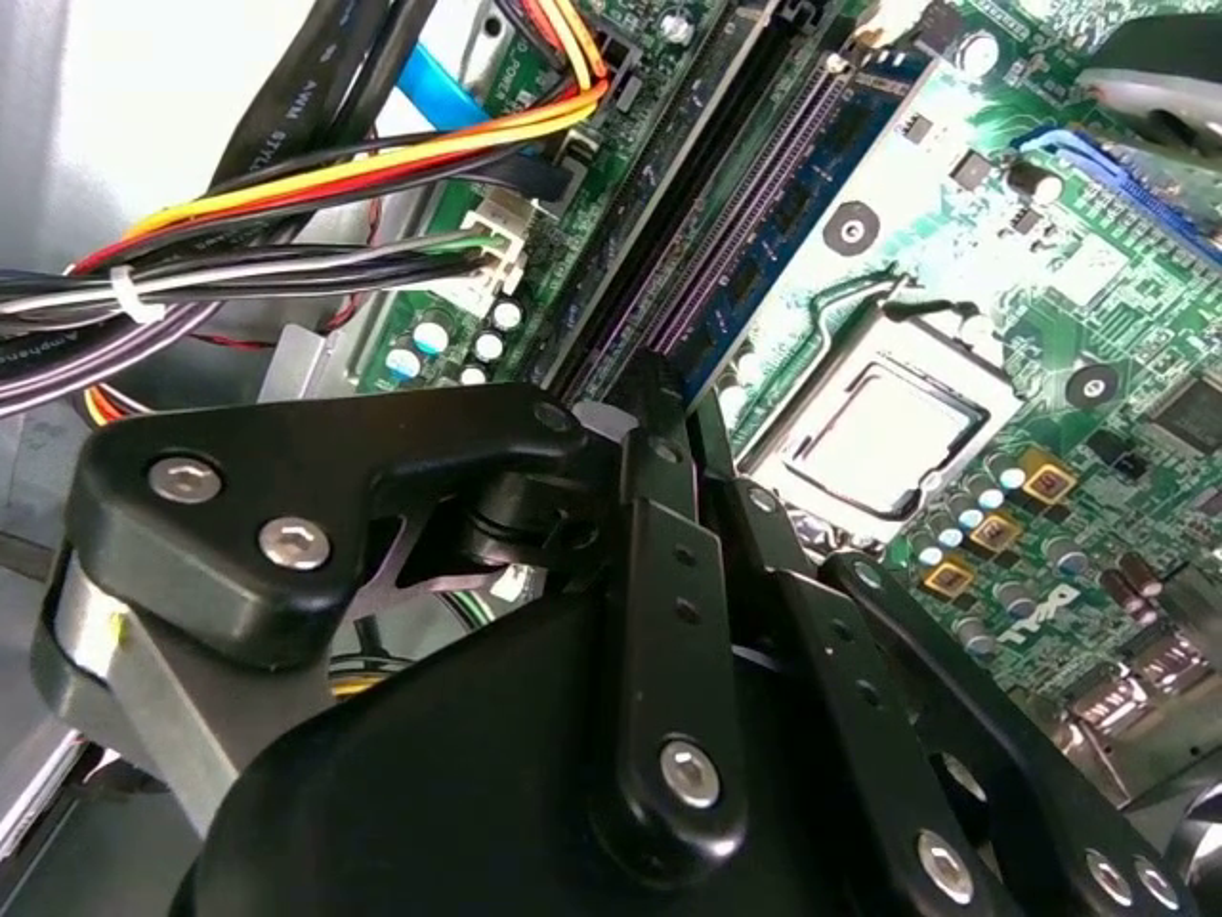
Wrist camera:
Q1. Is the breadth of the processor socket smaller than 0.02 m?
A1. no

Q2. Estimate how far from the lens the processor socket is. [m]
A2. ~0.181 m

